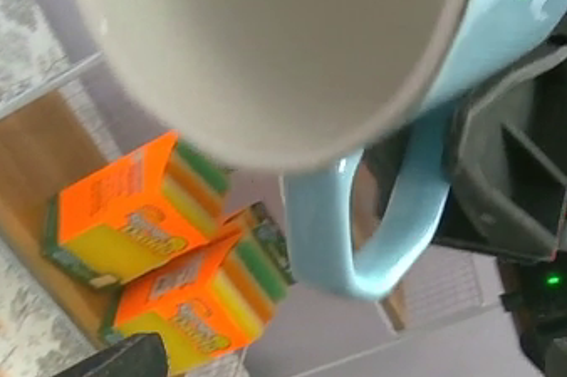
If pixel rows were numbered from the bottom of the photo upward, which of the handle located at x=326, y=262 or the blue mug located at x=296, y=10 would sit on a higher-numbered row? the blue mug
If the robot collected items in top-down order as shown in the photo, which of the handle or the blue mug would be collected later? the handle
